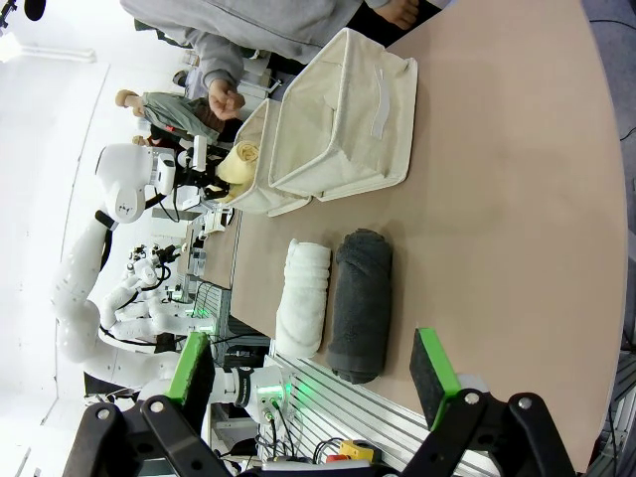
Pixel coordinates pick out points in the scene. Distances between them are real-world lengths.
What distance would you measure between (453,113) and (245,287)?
85.8 cm

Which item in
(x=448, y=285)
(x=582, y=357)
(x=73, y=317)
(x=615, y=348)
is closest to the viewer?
(x=615, y=348)

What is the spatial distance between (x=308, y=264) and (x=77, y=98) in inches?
220.61

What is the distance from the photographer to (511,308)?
329mm

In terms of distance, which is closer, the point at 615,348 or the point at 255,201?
the point at 615,348

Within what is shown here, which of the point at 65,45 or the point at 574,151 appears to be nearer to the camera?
the point at 574,151

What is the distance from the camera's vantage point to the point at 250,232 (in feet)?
3.816

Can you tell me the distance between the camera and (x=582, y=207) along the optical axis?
272 mm

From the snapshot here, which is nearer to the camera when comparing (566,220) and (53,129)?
(566,220)

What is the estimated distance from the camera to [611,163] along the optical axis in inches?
9.62

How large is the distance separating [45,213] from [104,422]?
5.436m

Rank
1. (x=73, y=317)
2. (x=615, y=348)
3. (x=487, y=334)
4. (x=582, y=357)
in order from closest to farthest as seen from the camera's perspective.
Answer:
(x=615, y=348) < (x=582, y=357) < (x=487, y=334) < (x=73, y=317)

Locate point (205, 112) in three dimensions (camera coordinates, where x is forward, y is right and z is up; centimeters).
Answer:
(264.9, -90.7, 105.7)

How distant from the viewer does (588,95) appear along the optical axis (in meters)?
0.265

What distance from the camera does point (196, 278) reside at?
10.543 ft

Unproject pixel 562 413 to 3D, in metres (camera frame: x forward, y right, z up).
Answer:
(0.250, 0.223, -0.154)

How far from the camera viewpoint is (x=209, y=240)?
2841 millimetres

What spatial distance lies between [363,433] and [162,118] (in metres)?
2.710

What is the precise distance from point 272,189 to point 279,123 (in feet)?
0.446

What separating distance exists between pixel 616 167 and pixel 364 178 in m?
0.356

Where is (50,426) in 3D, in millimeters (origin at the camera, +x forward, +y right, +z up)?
(3140, -3322, -2243)

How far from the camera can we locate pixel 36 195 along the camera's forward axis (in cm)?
392.1

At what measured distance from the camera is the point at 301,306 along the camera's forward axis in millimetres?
623
